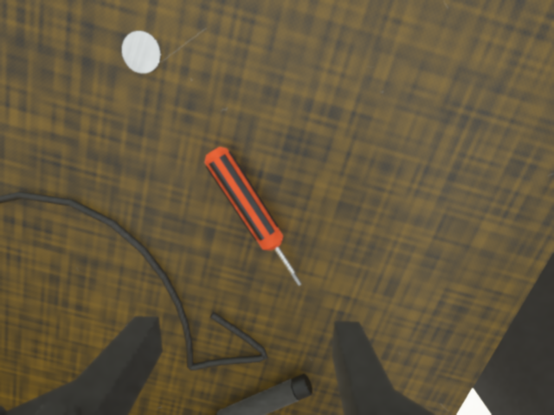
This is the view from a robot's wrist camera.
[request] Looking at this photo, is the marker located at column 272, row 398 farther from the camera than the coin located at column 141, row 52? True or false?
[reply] true
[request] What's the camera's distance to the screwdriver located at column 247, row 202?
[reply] 17.5 cm
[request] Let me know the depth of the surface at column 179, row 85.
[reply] 17.4 cm
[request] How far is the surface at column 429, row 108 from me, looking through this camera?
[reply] 17.2 cm
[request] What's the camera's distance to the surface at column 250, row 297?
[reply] 21.1 cm
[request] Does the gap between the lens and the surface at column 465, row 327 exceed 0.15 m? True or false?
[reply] true
